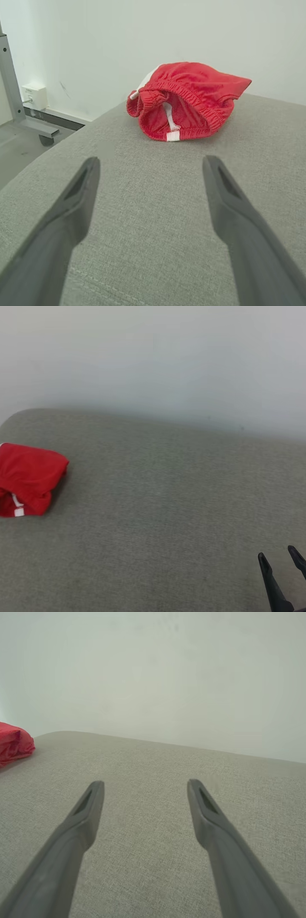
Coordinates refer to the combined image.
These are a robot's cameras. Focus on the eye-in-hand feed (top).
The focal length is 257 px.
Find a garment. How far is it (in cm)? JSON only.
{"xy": [186, 100], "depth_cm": 31.8}
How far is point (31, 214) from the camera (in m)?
0.271
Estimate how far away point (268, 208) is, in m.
0.258
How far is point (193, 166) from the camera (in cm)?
31.0
